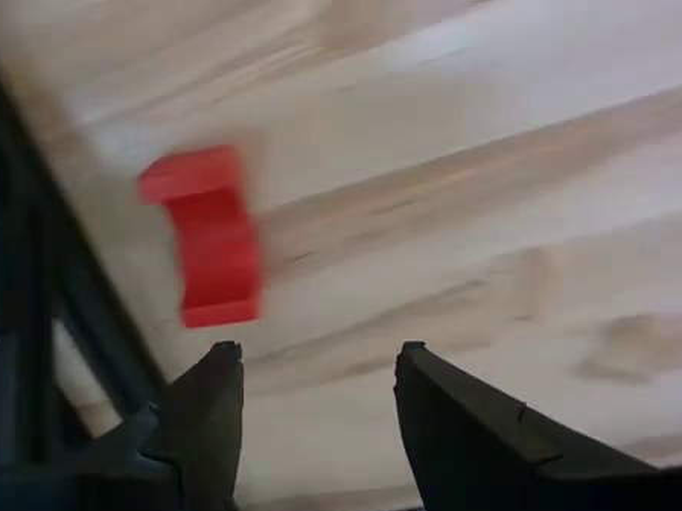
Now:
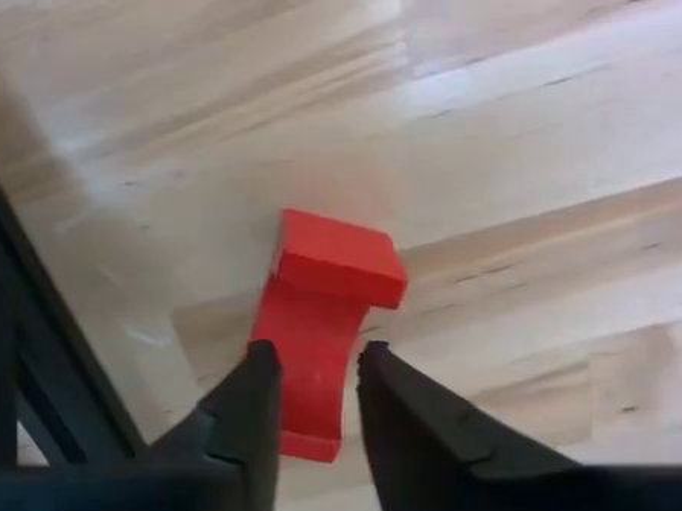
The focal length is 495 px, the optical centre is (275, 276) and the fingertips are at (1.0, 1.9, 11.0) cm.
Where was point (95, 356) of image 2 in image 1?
[109, 277]
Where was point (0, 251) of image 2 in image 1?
[44, 196]
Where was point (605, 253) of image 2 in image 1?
[487, 189]
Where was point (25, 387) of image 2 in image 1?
[65, 297]
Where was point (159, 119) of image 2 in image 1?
[147, 98]
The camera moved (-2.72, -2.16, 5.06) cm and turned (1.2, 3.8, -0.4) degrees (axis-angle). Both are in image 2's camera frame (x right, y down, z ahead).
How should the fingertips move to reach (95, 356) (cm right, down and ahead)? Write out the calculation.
Same point in image 1: (109, 277)
Lens distortion: small
Corrected for the turn = (109, 277) rotated by (-1.2, -3.8, 0.4) degrees = (72, 286)
Disparity in y = 286 - 356 = -70 px
Pixels from centre = 286 - 276 = 10 px
Depth = (focal length · move down - pixels from centre · move ahead) / disparity = (495 · (-2.16) - 10 · 5.06) / (-70) = (-1069.2 - 50.6) / (-70) = -1119.8 / (-70) = 16.0 cm
Right of the camera = (x - centre x) · depth / focal length = (95 - 275) · 16.0 / 495 = -5.8 cm
Down from the camera = (y - centre y) · depth / focal length = (356 - 276) · 16.0 / 495 = 2.6 cm
Offset = (right, down, depth) - fingertips = (-5.8, 2.6, 16.0) - (1.0, 1.9, 11.0) = (-6.8, 0.7, 5.0) cm
Would the fingertips close on that exact spot? no
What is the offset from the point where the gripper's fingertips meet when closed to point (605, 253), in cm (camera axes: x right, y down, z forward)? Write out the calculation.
Same point in image 1: (487, 189)
Lens distortion: small
Corrected for the turn = (487, 189) rotated by (-1.2, -3.8, 0.4) degrees = (449, 203)
Disparity in x = 449 - 605 = -156 px
Pixels from centre = 449 - 275 = 174 px
Depth = (focal length · move right - pixels from centre · move ahead) / disparity = (495 · (-2.72) - 174 · 5.06) / (-156) = (-1346.4 - 880.44) / (-156) = -2226.84 / (-156) = 14.3 cm
Right of the camera ≈ 9.7 cm
Down from the camera ≈ -0.7 cm
Offset = (right, down, depth) - fingertips = (9.7, -0.7, 14.3) - (1.0, 1.9, 11.0) = (8.7, -2.6, 3.3) cm
Would the fingertips close on that exact spot? no
